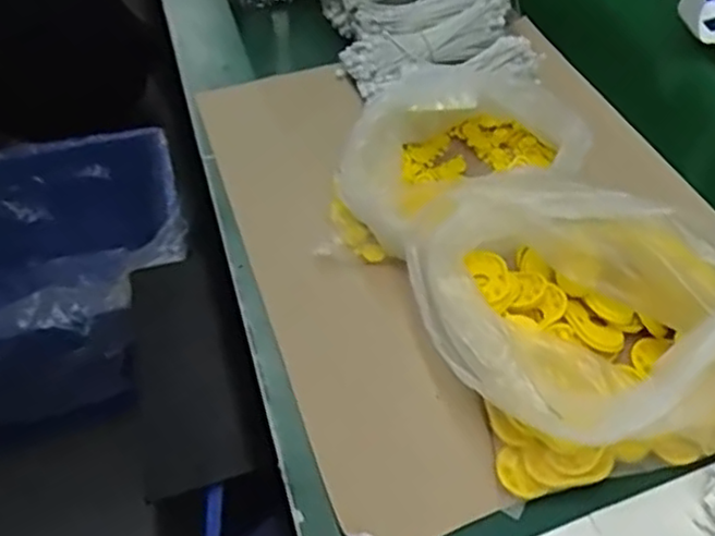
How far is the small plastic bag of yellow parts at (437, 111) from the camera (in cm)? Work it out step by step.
Edges: (338, 242), (583, 121)
True size ≈ 22.3 cm
Size in the image = √((583 - 338)² + (242 - 121)²) = 273 px
Focal length ≈ 730 px
Depth = focal length × true size / size in the image = 730 × 22.3 / 273 = 59.6 cm
